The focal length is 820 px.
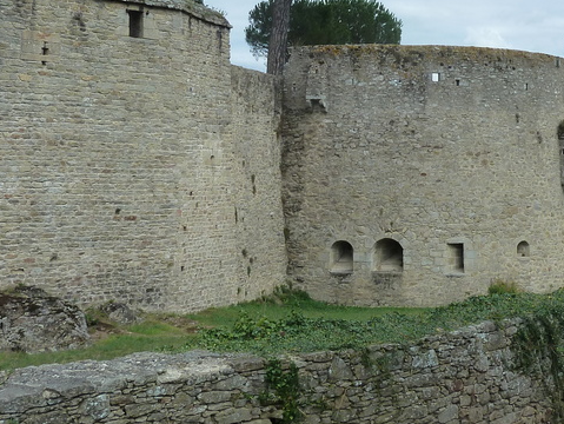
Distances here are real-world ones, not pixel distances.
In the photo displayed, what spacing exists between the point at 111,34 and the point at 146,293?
15.2ft

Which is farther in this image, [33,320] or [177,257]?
[177,257]

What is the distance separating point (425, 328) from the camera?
791cm

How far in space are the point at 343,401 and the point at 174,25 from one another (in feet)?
32.6

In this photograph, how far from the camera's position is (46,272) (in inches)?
540

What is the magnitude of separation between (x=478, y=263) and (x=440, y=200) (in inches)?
71.8

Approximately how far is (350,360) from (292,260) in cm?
1387

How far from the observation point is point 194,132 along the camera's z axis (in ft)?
52.3

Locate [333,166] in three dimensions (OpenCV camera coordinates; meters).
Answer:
(1.31, -1.14, 20.54)

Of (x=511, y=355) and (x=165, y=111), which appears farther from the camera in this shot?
(x=165, y=111)

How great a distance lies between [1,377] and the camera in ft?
19.9

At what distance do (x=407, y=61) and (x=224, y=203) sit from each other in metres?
6.34

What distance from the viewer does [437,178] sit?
66.1 ft

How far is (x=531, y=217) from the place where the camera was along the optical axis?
21049mm

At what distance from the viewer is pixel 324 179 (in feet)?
67.8

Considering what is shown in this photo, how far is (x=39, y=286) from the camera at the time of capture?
1364cm

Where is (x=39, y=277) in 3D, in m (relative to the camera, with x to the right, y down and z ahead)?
(-3.89, 1.03, 13.65)

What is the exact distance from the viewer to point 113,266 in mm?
14574

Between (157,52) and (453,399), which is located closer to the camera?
(453,399)

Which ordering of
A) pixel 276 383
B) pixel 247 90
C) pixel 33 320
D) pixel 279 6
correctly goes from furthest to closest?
1. pixel 279 6
2. pixel 247 90
3. pixel 33 320
4. pixel 276 383

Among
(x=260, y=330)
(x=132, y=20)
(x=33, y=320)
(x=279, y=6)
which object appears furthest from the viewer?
(x=279, y=6)

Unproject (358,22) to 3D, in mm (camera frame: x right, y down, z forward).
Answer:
(3407, -8414, 35777)

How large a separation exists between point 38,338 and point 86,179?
304 centimetres
